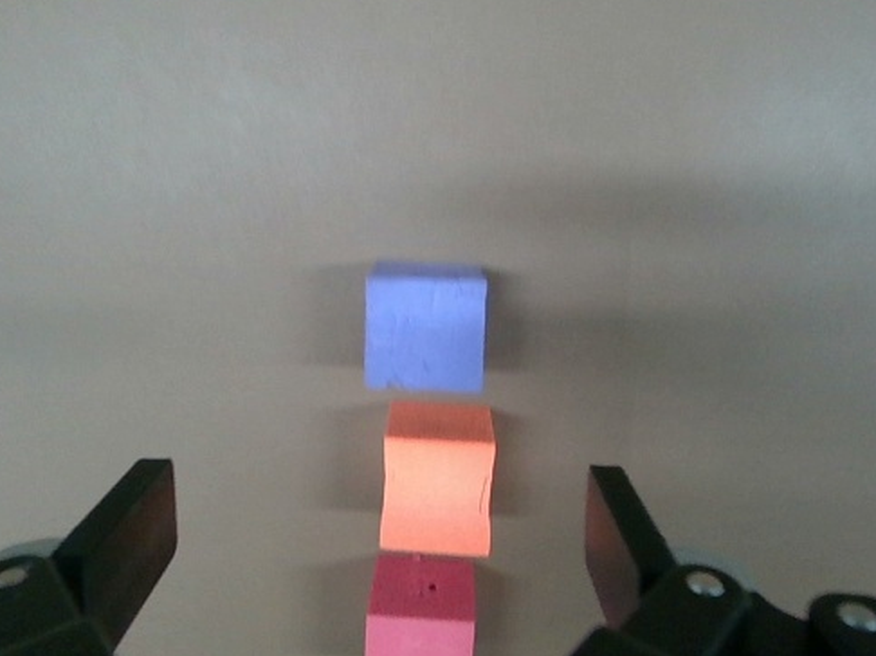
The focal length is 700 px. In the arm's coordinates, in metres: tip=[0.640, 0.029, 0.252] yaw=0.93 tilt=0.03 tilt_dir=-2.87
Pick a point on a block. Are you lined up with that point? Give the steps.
Block: pixel (422, 305)
Going straight down, the gripper lands at: (416, 335)
Error right in the picture ≈ 0.004 m
Error up in the picture ≈ 0.015 m
Picture right, in the arm's axes = (cos(yaw), sin(yaw)) = (cos(0.93), sin(0.93)) = (0.598, 0.802)
Picture up, in the arm's axes = (-sin(yaw), cos(yaw)) = (-0.802, 0.598)
Move = error right × picture right + error up × picture up = 0.004 × (0.598, 0.802) + 0.015 × (-0.802, 0.598) = (-0.010, 0.012) m
New position = tip + move = (0.640, 0.029) + (-0.010, 0.012) = (0.630, 0.041) m
Length of the move = √((-0.010)² + 0.012²) = 0.016 m
Lined up (within 0.02 m)? 0.016 < 0.02, so yes
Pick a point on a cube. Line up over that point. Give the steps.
Cube: pixel (422, 606)
Going straight down, the gripper lands at: (416, 335)
Error right in the picture ≈ 0.000 m
Error up in the picture ≈ -0.161 m
Picture right, in the arm's axes = (cos(yaw), sin(yaw)) = (cos(0.93), sin(0.93)) = (0.598, 0.802)
Picture up, in the arm's axes = (-sin(yaw), cos(yaw)) = (-0.802, 0.598)
Move = error right × picture right + error up × picture up = 0.000 × (0.598, 0.802) + (-0.161) × (-0.802, 0.598) = (0.129, -0.096) m
New position = tip + move = (0.640, 0.029) + (0.129, -0.096) = (0.769, -0.067) m
Length of the move = √(0.129² + (-0.096)²) = 0.161 m
Lined up to begin with (within 0.02 m)? 0.161 ≥ 0.02, so no
